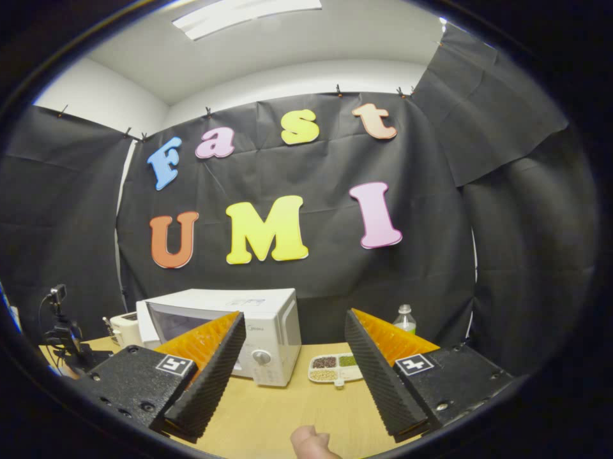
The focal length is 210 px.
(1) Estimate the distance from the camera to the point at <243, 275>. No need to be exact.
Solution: 857 mm.
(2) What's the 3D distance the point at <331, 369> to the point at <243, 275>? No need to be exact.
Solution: 589 mm.
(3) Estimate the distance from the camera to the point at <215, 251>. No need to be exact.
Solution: 887 mm.
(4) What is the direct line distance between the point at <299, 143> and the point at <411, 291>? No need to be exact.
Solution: 889 mm.
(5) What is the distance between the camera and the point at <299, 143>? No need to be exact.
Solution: 906 mm.
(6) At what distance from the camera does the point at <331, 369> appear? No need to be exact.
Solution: 433 mm.
